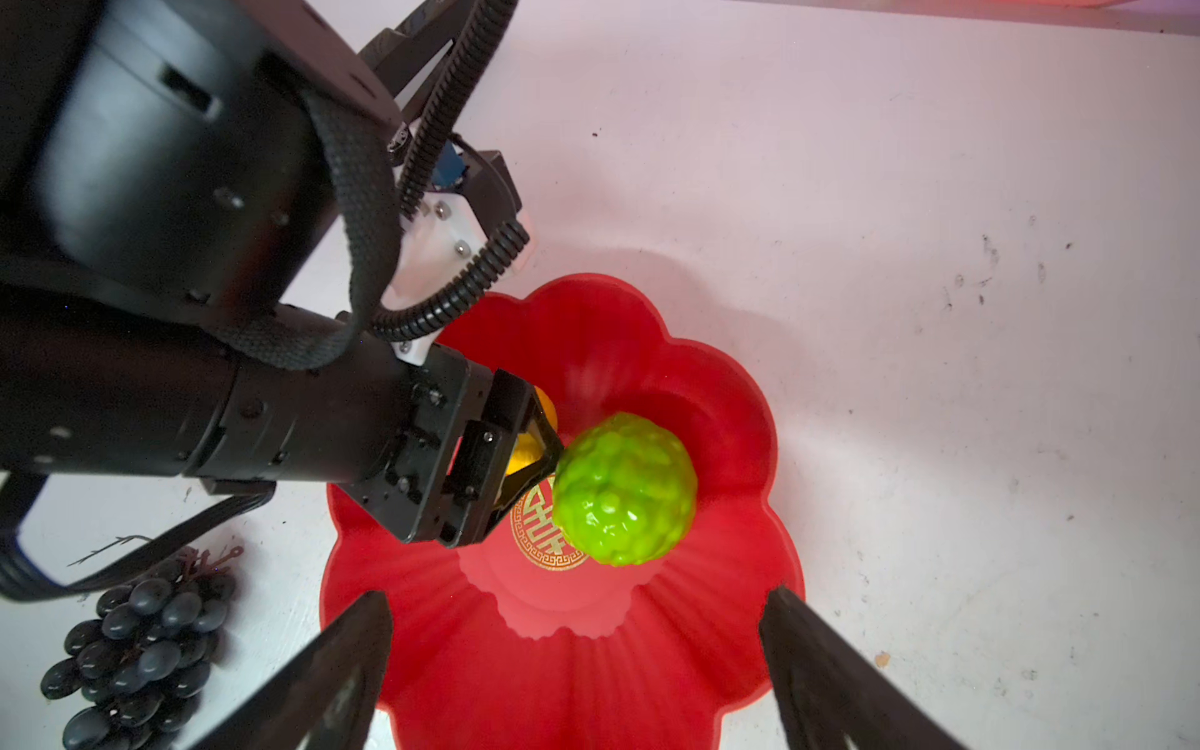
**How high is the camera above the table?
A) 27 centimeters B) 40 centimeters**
A

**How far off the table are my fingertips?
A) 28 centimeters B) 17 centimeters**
B

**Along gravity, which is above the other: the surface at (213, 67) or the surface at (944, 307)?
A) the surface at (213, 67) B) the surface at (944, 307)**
A

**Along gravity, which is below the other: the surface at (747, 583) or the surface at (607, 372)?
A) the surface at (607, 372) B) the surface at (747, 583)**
A

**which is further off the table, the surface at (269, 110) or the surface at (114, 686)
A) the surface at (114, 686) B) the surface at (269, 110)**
B

